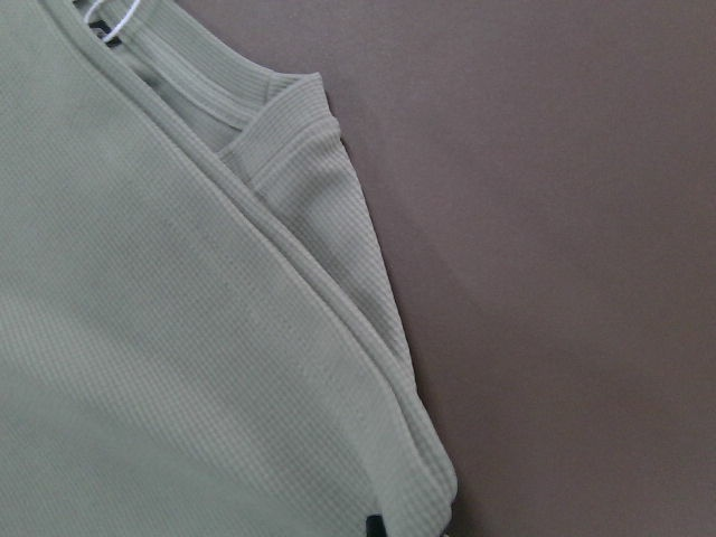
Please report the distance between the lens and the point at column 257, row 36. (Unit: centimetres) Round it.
20 cm

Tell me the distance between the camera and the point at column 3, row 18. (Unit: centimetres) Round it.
22 cm

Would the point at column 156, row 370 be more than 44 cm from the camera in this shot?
Nope

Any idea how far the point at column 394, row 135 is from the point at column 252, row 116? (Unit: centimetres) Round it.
6 cm

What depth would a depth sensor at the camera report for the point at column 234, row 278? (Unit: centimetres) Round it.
19 cm

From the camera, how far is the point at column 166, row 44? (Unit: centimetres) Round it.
21 cm

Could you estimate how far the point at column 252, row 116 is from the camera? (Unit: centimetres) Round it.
20 cm

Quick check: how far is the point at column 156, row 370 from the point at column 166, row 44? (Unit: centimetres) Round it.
13 cm

